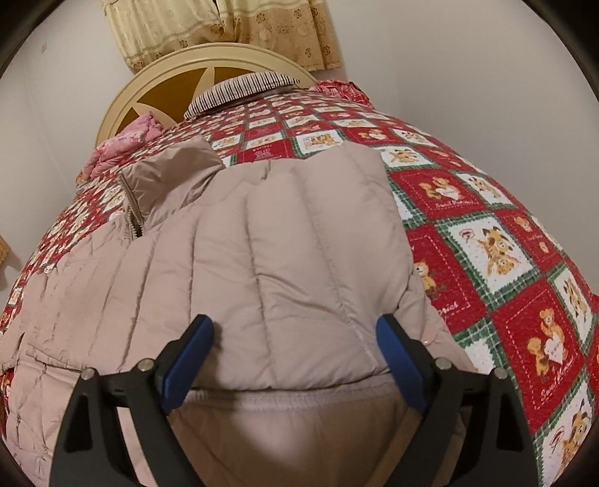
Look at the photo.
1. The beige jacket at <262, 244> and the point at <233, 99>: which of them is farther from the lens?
That's the point at <233, 99>.
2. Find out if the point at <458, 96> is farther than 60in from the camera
no
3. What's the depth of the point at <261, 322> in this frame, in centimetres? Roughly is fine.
Estimated at 11cm.
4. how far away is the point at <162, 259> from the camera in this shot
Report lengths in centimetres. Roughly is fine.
Looks like 17cm.
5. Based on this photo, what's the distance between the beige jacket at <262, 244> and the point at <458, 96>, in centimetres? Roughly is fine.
Around 143cm, point to point.
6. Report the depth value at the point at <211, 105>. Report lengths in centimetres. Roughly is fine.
98cm or so.
